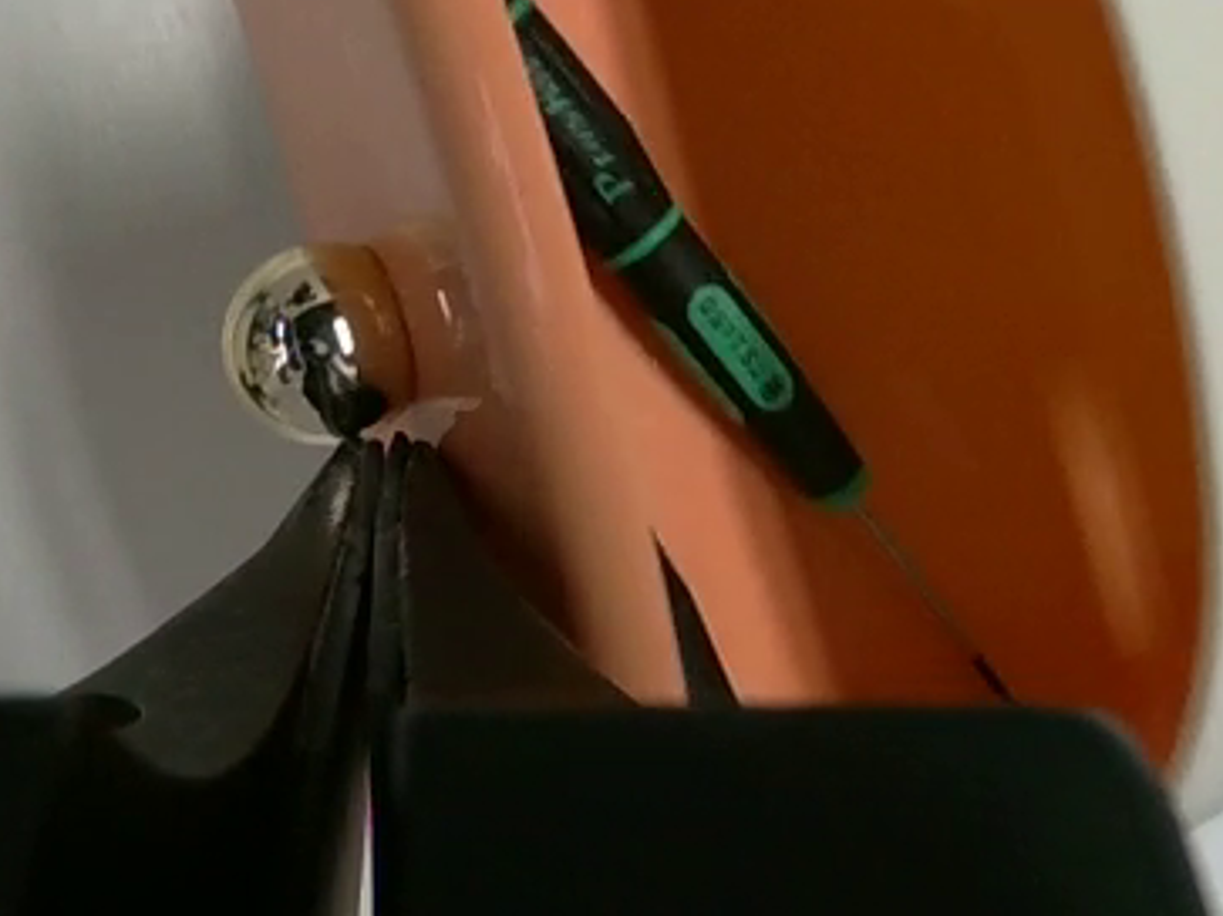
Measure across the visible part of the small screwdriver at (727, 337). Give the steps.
Physical size ≈ 1.2 cm
Opposite edges: (688, 365), (760, 315)
Size in the image = √((760 − 688)² + (365 − 315)²) = 88 px
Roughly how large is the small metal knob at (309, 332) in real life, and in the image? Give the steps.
Physical size ≈ 1.9 cm
Opposite edges: (286, 251), (339, 435)
Size in the image = √((339 − 286)² + (435 − 251)²) = 191 px
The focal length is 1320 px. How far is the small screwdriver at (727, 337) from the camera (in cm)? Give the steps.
Depth = focal length × physical size ÷ size in the image = 1320 × 1.2 ÷ 88 = 18.0 cm
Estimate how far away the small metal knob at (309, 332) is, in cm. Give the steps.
Depth = focal length × physical size ÷ size in the image = 1320 × 1.9 ÷ 191 = 13.1 cm
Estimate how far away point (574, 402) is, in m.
0.104
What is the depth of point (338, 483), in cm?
12.8
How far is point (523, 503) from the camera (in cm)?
11.3
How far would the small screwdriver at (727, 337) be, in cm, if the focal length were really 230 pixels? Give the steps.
Depth = focal length × physical size ÷ size in the image = 230 × 1.2 ÷ 88 = 3.1 cm
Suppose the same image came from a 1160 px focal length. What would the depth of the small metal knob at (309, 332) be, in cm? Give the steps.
Depth = focal length × physical size ÷ size in the image = 1160 × 1.9 ÷ 191 = 11.5 cm
